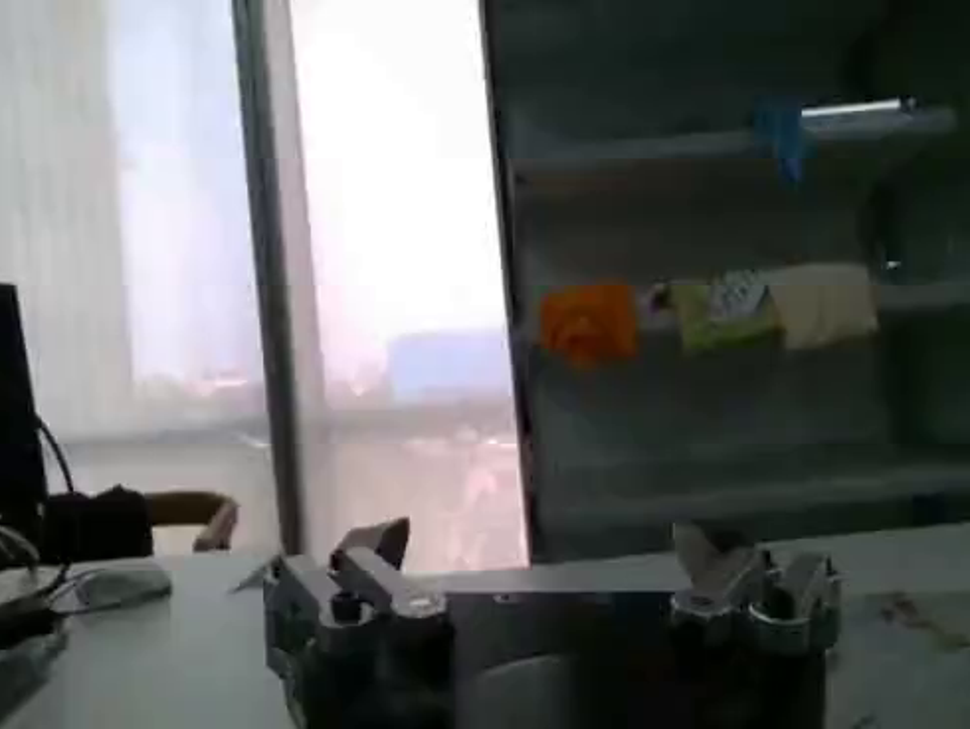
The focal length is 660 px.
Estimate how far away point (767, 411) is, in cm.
161.6
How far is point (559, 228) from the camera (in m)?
1.647
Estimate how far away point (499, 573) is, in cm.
71.2
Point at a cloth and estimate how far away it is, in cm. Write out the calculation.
Location: (820, 292)
Endpoints: (776, 312), (871, 293)
Size in pixels = sqrt((871 - 776)^2 + (312 - 293)^2) = 97 px
Actual size ≈ 19.2 cm
Depth = focal length * actual size / size in pixels = 660 * 19.2 / 97 = 130.6 cm
